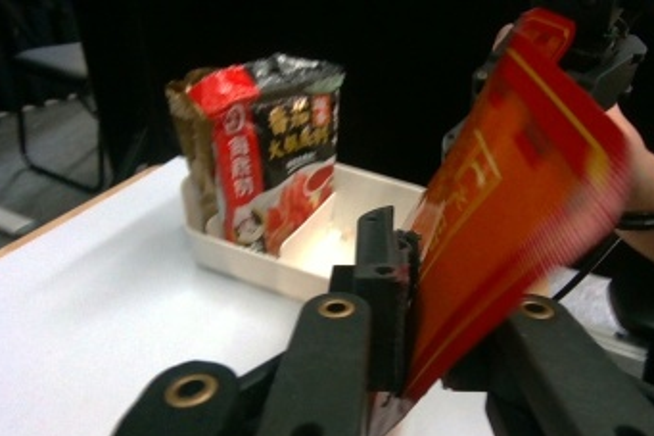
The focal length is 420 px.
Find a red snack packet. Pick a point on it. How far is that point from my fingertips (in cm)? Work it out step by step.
Where the fingertips would meet: at (407, 258), depth ~ 11.4 cm
Red snack packet: at (265, 100), depth ~ 36.2 cm
Ahead = object depth - fingertip depth = 36.2 - 11.4 = 24.8 cm
Right of the fingertips ~ -10.2 cm
Down from the fingertips ~ -12.1 cm
Straight-line distance = sqrt(ahead**2 + right**2 + down**2) = sqrt(24.8**2 + (-10.2)**2 + (-12.1)**2) = 29.4 cm
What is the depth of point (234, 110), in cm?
34.7
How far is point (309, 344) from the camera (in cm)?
6.5
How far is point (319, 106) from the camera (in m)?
0.409
